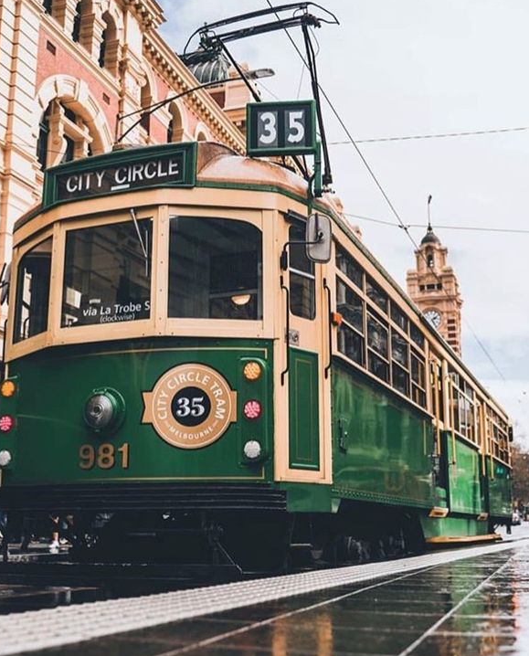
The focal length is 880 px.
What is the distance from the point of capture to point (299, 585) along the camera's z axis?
569 cm

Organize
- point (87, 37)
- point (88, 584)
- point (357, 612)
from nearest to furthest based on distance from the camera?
point (357, 612) → point (88, 584) → point (87, 37)

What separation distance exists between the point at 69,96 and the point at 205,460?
1544 cm

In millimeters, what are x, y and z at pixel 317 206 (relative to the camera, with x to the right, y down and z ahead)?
(459, -1057, 7681)

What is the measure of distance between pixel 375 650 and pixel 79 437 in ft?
13.5

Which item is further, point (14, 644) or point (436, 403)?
point (436, 403)

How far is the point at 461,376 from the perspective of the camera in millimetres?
15360

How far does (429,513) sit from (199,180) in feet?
22.3

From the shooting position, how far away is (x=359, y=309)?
8.53 meters

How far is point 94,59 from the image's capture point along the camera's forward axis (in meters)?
21.1

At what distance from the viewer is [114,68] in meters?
22.3

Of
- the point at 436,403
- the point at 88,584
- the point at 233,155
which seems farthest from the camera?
the point at 436,403

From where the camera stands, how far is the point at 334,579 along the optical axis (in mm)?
6146

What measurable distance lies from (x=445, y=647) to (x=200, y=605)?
1.50 meters

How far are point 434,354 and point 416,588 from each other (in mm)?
7209

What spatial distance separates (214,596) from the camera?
489 centimetres

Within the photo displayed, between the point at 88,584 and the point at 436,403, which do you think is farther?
the point at 436,403

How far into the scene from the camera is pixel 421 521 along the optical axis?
38.7 feet

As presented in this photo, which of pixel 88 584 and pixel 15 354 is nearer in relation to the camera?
pixel 88 584

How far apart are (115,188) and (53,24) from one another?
1379cm

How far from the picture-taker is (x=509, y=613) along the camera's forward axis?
14.8ft

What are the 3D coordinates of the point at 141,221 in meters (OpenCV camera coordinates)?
(-0.99, -0.86, 7.12)

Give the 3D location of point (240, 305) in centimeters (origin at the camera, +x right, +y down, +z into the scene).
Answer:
(-19, -18, 695)
